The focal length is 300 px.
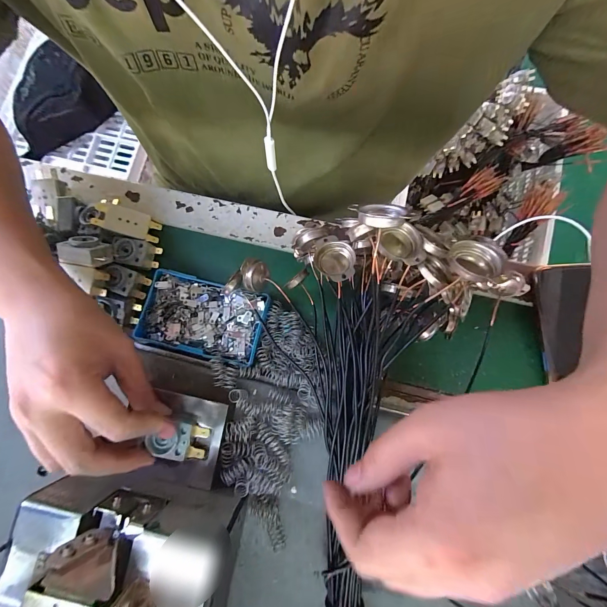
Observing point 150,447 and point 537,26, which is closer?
point 537,26

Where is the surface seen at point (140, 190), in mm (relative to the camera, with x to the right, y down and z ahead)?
(-177, -123, 332)

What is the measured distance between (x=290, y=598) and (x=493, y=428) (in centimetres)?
23.8

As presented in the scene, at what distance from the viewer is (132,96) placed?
0.267 meters

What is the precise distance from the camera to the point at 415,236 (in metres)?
0.184

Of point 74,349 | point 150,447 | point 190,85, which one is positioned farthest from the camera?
point 190,85

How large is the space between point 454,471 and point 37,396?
0.720 feet

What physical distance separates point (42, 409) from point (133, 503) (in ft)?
0.270

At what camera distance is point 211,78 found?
9.34 inches

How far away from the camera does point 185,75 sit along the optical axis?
236mm

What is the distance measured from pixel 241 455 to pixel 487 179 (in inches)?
31.15

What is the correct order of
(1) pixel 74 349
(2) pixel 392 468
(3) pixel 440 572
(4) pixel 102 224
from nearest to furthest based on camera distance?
1. (3) pixel 440 572
2. (2) pixel 392 468
3. (1) pixel 74 349
4. (4) pixel 102 224

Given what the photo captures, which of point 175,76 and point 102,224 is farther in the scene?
point 102,224

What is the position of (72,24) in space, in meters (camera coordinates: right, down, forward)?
(-0.165, -0.200, 0.218)

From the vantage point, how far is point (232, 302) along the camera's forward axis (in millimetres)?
294

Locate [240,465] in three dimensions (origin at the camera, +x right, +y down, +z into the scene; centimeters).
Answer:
(-4.9, 12.8, 24.0)

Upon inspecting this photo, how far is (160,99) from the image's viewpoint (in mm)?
258

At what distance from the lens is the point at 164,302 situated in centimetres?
29.1

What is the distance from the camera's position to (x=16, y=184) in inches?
9.60

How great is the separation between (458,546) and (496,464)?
0.107 feet

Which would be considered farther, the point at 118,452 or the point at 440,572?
the point at 118,452

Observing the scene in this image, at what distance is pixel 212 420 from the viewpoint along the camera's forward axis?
24.1 cm

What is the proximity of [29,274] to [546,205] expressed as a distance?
877 millimetres
